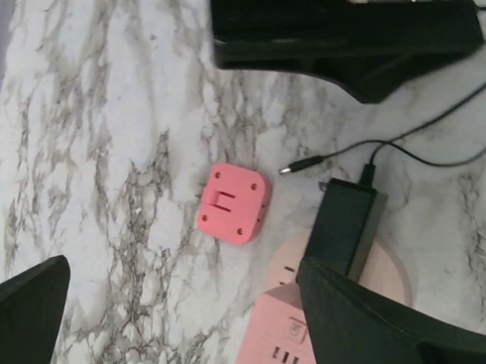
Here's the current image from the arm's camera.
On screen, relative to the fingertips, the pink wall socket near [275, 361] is lower.
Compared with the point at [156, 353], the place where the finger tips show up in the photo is higher.
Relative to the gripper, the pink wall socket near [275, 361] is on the right.
